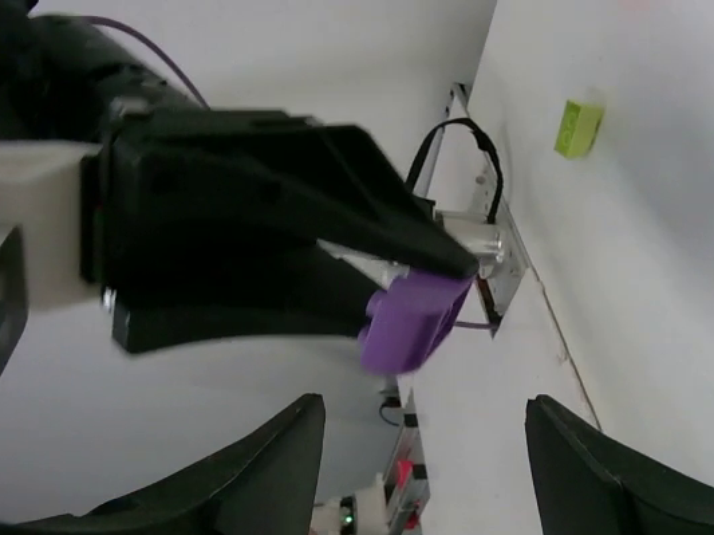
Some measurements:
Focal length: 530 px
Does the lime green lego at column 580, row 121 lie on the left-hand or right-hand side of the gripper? Right.
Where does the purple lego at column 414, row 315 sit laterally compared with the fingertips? Left: 4 mm.
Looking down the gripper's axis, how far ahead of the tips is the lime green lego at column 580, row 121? 359 mm.
